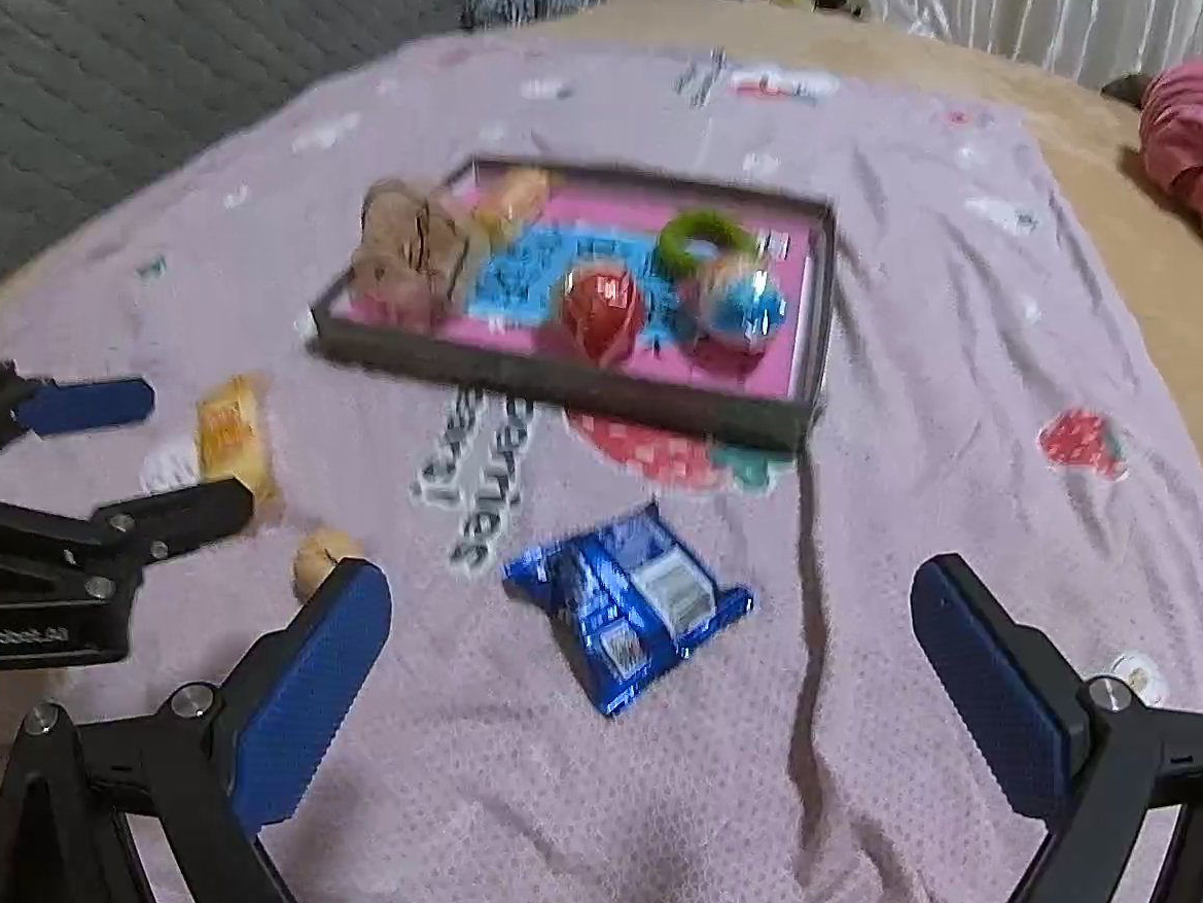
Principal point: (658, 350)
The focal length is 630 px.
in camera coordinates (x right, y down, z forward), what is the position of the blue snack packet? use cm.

[-0.7, 7.9, 21.6]

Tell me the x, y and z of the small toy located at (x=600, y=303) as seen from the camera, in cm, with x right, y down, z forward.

[-2.9, -4.0, 32.9]

